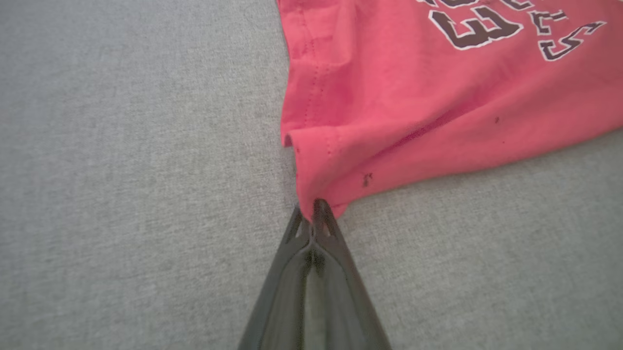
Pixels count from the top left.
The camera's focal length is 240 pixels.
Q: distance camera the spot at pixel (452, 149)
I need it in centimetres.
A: 10.8 centimetres
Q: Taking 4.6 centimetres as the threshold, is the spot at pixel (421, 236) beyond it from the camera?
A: yes
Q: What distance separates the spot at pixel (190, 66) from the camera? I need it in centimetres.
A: 13.7 centimetres
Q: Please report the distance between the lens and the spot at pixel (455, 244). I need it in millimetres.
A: 103 millimetres
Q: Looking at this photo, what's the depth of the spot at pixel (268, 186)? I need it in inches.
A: 4.2 inches
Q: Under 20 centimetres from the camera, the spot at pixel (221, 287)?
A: yes
